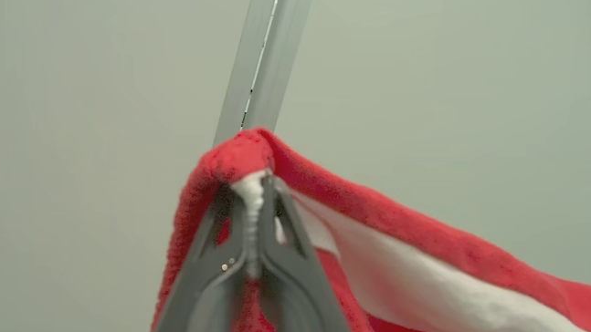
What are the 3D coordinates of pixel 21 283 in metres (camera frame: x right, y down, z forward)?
(-0.281, 0.121, 0.425)

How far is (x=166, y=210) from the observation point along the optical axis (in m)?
0.493

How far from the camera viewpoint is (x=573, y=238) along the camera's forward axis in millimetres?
972

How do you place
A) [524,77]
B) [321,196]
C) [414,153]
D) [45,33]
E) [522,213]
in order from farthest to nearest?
[522,213] > [524,77] > [414,153] > [45,33] > [321,196]

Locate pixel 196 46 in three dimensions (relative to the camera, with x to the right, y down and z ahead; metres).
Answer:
(-0.105, -0.128, 0.466)

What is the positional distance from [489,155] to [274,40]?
1.445ft

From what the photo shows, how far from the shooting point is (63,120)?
41.1cm

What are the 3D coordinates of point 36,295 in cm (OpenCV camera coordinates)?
(-27.0, 13.7, 43.6)

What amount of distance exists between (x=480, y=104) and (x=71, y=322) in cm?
64.9

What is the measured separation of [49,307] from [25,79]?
9.52 inches

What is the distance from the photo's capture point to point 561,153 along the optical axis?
0.877 meters

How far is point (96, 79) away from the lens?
0.419 m

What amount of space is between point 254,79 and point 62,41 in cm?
20.9

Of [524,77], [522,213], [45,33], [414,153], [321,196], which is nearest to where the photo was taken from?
[321,196]

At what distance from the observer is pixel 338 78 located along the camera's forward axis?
22.95 inches

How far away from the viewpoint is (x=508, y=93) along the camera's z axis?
29.92 inches

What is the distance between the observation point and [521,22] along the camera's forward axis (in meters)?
0.738

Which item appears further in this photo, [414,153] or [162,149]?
[414,153]

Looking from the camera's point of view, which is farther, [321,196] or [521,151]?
[521,151]

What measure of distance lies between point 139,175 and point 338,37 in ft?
0.972

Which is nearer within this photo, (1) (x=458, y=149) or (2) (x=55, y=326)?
(2) (x=55, y=326)

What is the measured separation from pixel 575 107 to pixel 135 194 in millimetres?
792

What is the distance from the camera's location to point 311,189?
12.0cm
